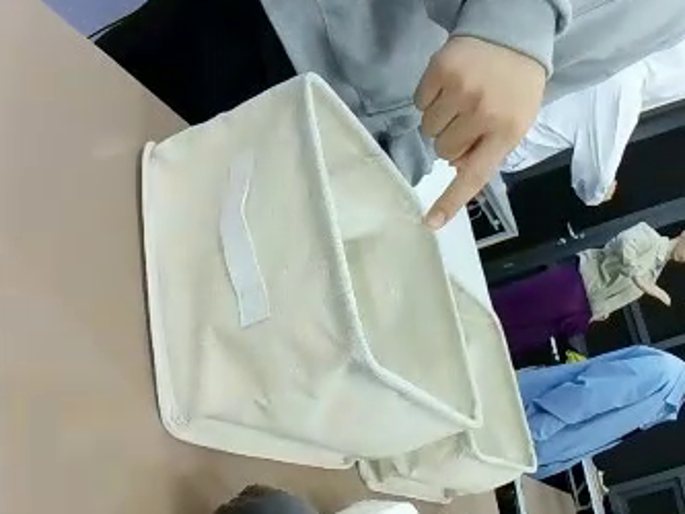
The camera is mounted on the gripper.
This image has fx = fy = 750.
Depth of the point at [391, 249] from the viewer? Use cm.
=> The depth is 71.8 centimetres.
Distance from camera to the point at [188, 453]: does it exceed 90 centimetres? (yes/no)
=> no
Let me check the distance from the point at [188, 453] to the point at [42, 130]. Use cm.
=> Roughly 22.0 centimetres in a straight line.
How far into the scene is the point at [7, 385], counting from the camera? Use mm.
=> Approximately 331 millimetres.
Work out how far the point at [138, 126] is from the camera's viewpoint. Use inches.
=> About 20.9 inches from the camera.
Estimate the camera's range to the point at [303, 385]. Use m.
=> I'd say 0.423 metres.
